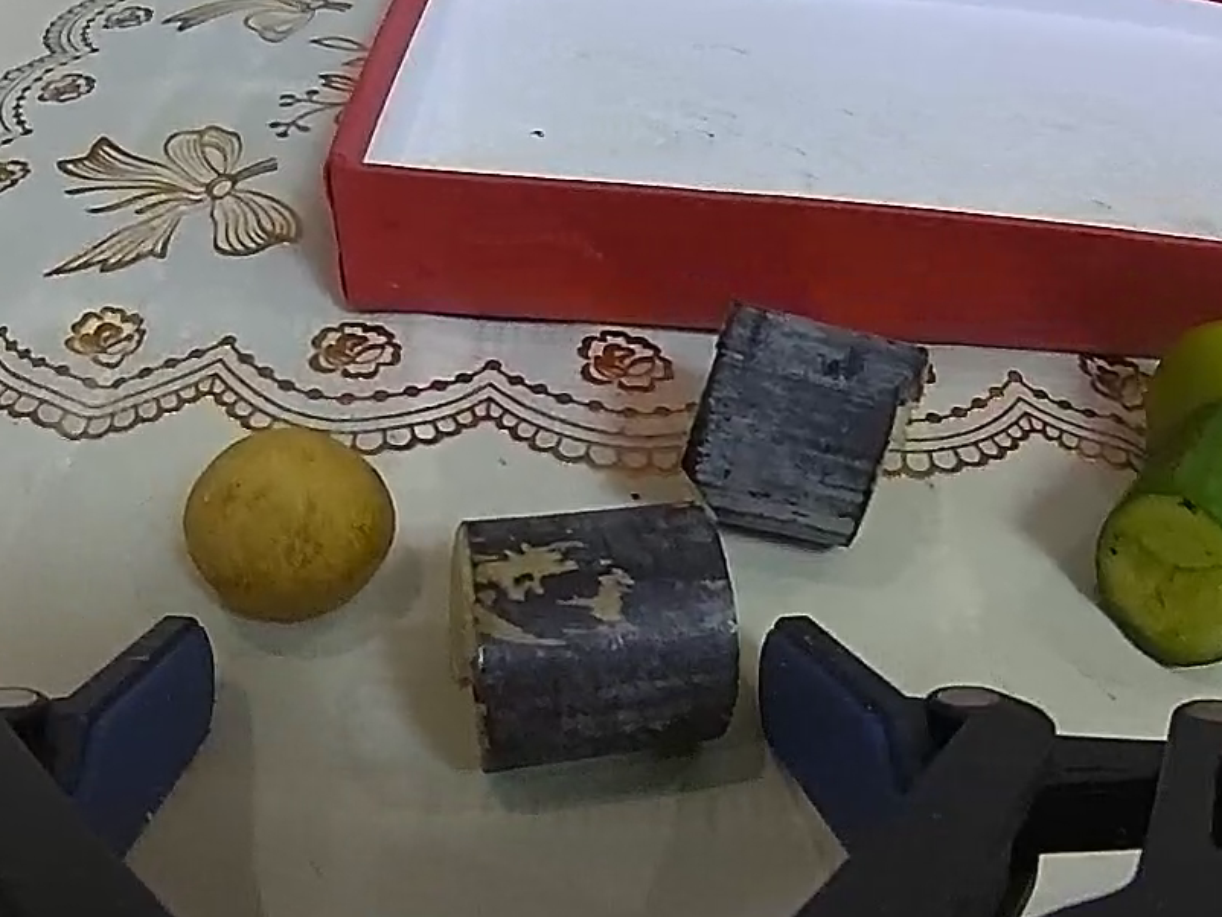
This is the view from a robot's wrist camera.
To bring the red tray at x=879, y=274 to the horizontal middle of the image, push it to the left.
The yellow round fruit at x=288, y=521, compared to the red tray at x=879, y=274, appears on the left side in the image.
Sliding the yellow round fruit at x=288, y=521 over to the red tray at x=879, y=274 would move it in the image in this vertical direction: up.
